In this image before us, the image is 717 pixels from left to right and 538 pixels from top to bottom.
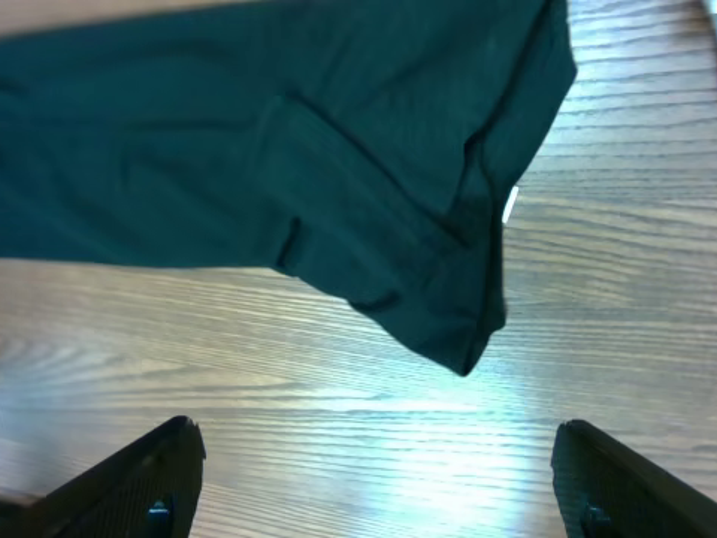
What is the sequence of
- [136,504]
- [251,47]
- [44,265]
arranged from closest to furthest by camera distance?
1. [136,504]
2. [251,47]
3. [44,265]

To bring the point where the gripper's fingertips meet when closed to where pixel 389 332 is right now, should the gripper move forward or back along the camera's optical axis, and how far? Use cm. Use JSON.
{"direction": "forward", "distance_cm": 24.6}

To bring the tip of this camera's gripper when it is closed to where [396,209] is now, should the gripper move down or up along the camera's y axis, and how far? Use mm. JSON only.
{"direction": "up", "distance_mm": 73}

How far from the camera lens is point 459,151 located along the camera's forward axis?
306mm

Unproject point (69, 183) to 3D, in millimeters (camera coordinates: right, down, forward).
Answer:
(-254, -76, 433)

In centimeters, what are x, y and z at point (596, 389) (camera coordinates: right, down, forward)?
(17.0, 8.6, 33.8)

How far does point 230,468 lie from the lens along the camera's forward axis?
45.5 cm

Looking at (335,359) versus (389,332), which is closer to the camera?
(389,332)

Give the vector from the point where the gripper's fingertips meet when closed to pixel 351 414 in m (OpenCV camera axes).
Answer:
(-0.009, 0.087, 0.309)

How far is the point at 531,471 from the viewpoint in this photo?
1.203 ft

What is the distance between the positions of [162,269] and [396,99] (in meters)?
0.25

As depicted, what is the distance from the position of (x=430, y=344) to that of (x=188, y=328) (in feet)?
0.73

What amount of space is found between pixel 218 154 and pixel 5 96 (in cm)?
21.3

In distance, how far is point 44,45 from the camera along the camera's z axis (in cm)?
40.8

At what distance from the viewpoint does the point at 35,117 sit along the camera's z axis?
42.8 centimetres

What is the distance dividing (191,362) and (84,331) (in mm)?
120

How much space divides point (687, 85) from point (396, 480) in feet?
1.16

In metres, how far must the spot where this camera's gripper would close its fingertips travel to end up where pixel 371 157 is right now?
0.25

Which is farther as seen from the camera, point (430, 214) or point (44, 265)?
point (44, 265)

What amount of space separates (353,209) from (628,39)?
7.82 inches

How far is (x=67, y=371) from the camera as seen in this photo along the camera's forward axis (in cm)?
49.0

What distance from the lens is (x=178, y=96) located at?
382 millimetres

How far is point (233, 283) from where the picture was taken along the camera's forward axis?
408 millimetres

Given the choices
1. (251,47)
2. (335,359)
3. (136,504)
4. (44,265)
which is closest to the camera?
(136,504)

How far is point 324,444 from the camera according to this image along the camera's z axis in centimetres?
41.8

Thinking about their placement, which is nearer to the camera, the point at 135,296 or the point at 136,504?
the point at 136,504

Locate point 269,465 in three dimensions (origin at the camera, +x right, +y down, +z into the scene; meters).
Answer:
(-0.080, 0.177, 0.440)
